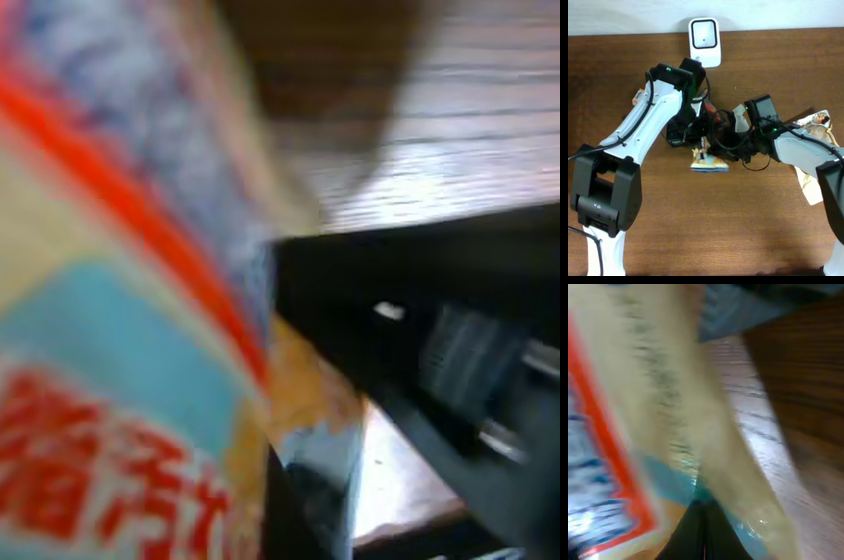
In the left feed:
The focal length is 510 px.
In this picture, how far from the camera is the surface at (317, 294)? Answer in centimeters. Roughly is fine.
12 cm
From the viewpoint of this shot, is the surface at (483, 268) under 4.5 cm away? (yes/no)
no
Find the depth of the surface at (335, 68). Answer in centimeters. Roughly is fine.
15 cm
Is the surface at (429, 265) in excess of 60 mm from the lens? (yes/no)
yes
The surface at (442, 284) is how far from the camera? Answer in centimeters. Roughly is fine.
10 cm
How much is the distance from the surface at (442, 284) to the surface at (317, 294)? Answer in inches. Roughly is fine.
1 in
